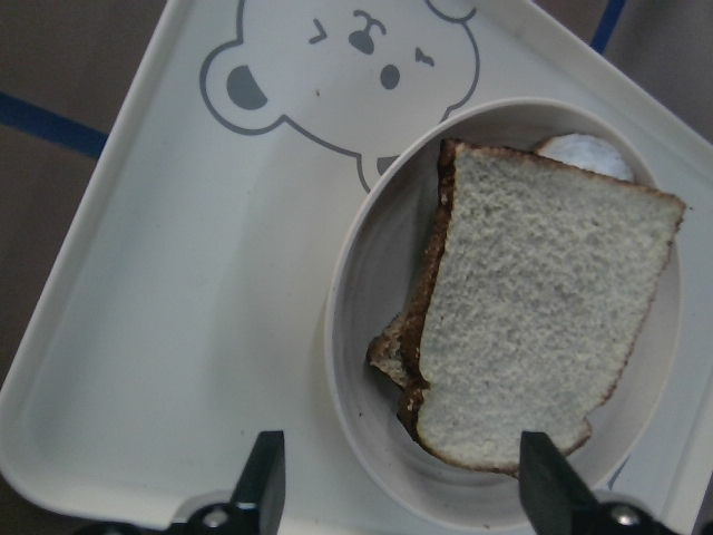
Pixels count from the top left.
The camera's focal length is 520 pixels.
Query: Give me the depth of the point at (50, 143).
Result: 18.3 cm from the camera.
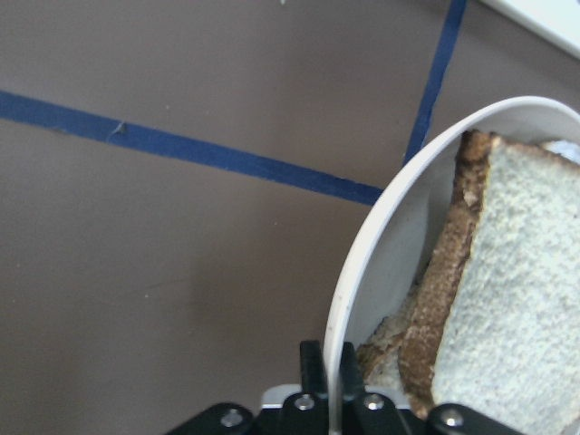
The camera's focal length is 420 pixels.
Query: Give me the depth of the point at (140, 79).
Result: 18.5 cm from the camera.
